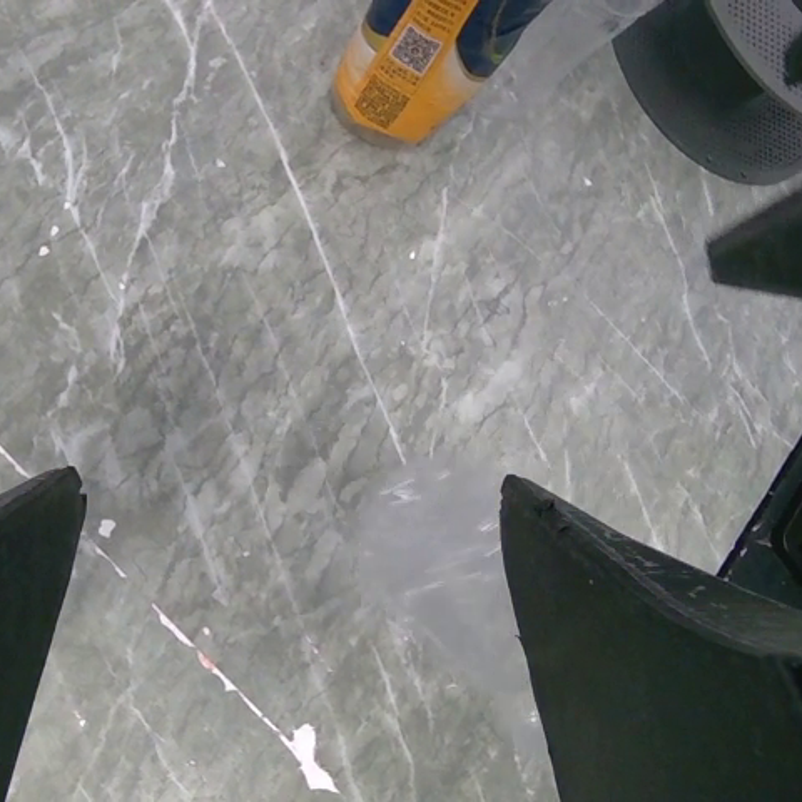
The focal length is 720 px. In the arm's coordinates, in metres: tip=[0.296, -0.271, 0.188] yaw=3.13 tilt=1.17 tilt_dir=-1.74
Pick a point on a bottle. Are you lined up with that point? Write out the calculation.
Bottle: pixel (426, 49)
Going straight down, the gripper lands at: (165, 542)
Gap right in the image ≈ 0.084 m
Gap up in the image ≈ 0.205 m
Image right, in the arm's axes = (cos(yaw), sin(yaw)) = (cos(3.13), sin(3.13)) = (-1.000, 0.012)
Image up, in the arm's axes = (-sin(yaw), cos(yaw)) = (-0.012, -1.000)
Move = gap right × image right + gap up × image up = 0.084 × (-1.000, 0.012) + 0.205 × (-0.012, -1.000) = (-0.086, -0.204) m
Goal = tip + move = (0.296, -0.271) + (-0.086, -0.204) = (0.210, -0.475) m
Distance to move = √((-0.086)² + (-0.204)²) = 0.221 m
Lined up (within 0.02 m)? 0.221 ≥ 0.02, so no
